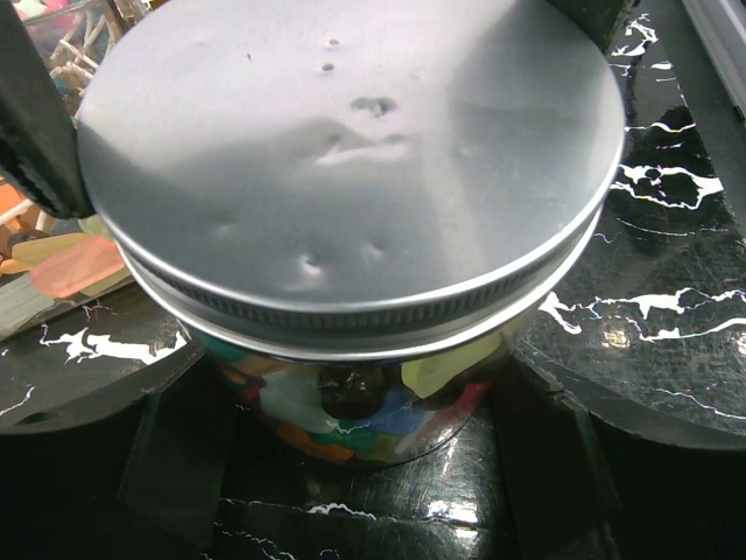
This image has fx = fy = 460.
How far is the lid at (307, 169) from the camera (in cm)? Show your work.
Physical span: about 7.2 cm
Opposite edges: (83, 169), (614, 169)
Span in pixels = 614 - 83 = 531 px
Depth = focal length * physical span / span in pixels = 460 * 7.2 / 531 = 6.2 cm
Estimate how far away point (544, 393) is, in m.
0.100
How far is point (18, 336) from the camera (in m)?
0.162
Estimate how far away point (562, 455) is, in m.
0.091
